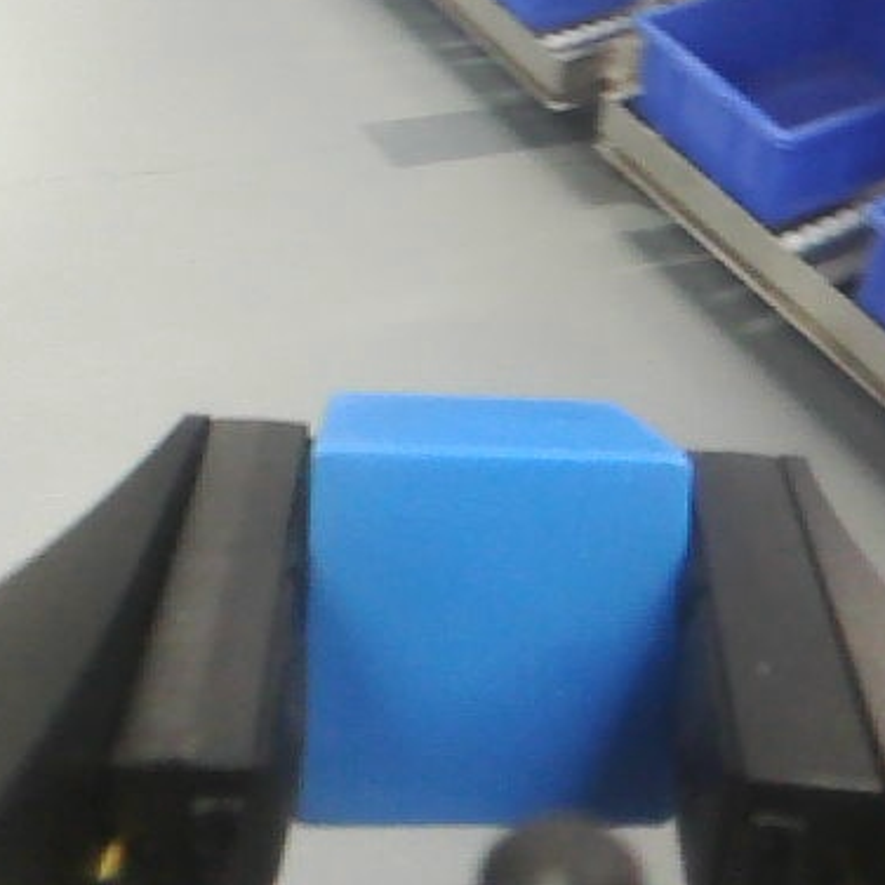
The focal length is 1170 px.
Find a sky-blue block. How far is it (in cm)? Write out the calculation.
Pixel: (500, 544)
Edges: (489, 823), (503, 402)
Apparent span = √((503 − 489)² + (823 − 402)²) = 421 px
True span ≈ 4.1 cm
Depth = focal length × true span / apparent span = 1170 × 4.1 / 421 = 11.4 cm
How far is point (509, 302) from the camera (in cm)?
166.0
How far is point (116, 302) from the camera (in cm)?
148.7
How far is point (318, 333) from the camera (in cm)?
152.4
